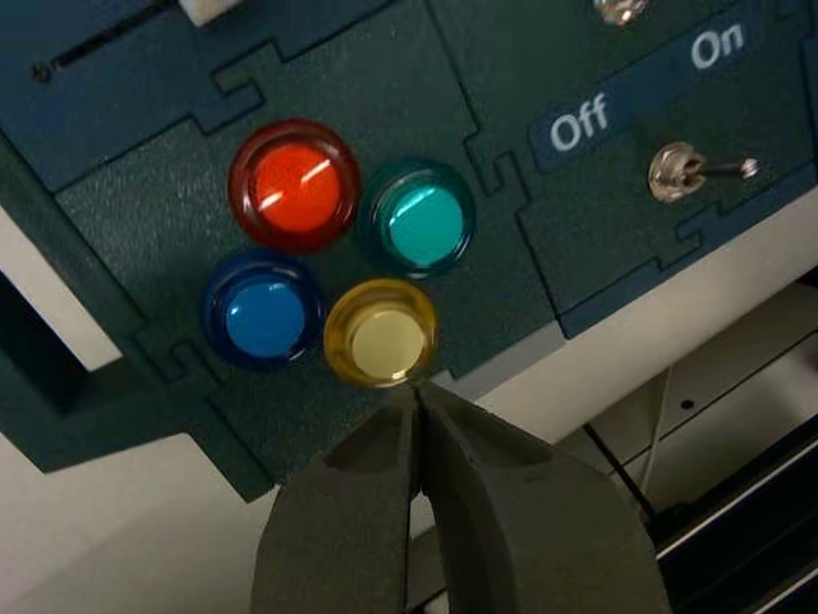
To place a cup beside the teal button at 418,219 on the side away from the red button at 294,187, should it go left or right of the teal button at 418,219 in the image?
Right
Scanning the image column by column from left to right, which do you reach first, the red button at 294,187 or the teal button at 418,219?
The red button
